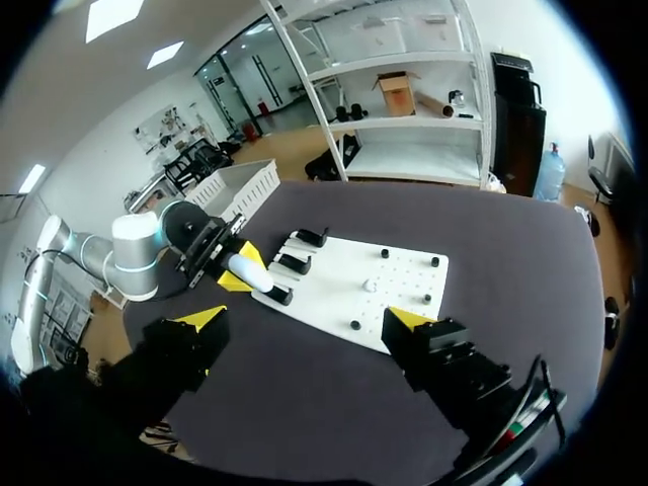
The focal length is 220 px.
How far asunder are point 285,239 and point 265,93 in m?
4.081

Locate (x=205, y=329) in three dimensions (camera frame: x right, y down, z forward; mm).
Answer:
(-45, 39, 76)

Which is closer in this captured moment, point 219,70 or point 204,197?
point 204,197

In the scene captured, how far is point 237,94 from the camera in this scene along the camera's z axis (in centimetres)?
352.3

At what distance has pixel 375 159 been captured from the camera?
1.654 meters

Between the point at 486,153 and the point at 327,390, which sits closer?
the point at 327,390

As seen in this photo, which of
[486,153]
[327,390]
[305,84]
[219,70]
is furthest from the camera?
[219,70]

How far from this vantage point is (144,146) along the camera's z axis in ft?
9.854

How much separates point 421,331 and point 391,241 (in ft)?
0.950

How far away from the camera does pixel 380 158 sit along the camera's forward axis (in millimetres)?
1637

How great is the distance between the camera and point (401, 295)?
0.873ft

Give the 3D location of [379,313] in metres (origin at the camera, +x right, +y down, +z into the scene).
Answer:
(0.090, 0.103, 0.262)

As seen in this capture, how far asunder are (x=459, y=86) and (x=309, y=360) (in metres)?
1.828

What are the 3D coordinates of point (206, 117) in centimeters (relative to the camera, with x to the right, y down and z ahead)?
(-236.5, -265.6, 385.7)

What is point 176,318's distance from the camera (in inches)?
15.57

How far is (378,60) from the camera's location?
2.826ft

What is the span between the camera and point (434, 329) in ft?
0.223

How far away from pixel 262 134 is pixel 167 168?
7.398 feet

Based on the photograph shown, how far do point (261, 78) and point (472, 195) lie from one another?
416.0cm

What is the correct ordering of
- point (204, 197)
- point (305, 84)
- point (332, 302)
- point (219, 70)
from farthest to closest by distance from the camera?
point (219, 70) > point (305, 84) > point (204, 197) > point (332, 302)

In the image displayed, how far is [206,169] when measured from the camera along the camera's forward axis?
2.443 metres

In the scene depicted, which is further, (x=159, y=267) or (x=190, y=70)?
(x=190, y=70)

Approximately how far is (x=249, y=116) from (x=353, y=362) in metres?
4.694
